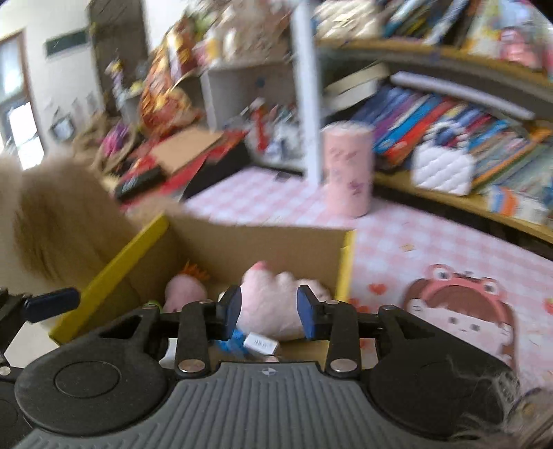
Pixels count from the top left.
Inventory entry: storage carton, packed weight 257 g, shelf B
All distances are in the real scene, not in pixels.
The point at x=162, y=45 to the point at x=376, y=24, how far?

about 74.4cm

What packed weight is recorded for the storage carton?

The recorded packed weight is 257 g.

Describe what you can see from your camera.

Black gripper fingers are in front of an open box with yellow edges holding soft pink items, with a pale pink surface and shelves of books behind it.

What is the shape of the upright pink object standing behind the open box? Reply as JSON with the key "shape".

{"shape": "cylinder"}

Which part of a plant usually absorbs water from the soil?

The roots usually absorb water from the soil.

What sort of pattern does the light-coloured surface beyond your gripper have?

A pale pink check

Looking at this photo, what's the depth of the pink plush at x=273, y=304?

about 25.1cm

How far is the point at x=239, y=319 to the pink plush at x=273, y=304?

about 3.9cm

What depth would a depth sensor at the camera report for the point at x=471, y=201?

about 40.6cm

